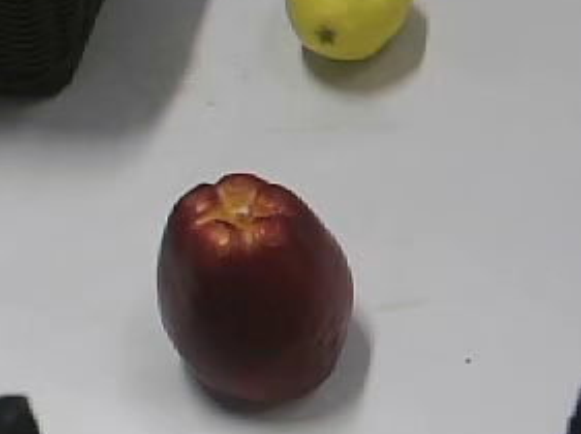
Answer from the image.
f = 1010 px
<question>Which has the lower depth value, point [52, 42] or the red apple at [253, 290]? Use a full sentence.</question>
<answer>Out of point [52, 42] and the red apple at [253, 290], closest to the camera is the red apple at [253, 290].</answer>
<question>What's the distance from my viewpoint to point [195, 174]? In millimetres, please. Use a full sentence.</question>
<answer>The estimated depth of point [195, 174] from the camera is 473 millimetres.</answer>
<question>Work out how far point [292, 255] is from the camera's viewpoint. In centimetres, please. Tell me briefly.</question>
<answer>From the lens, point [292, 255] is about 34.2 centimetres away.</answer>
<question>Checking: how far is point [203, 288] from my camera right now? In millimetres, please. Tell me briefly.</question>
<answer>Along the camera's viewing axis, point [203, 288] is 343 millimetres out.</answer>
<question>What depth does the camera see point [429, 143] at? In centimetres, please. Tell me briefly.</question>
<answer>In camera coordinates, point [429, 143] has a depth of 47.7 centimetres.</answer>
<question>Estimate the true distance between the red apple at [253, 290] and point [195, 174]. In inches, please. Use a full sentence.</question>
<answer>Going straight from the red apple at [253, 290] to point [195, 174] covers 5.7 inches.</answer>
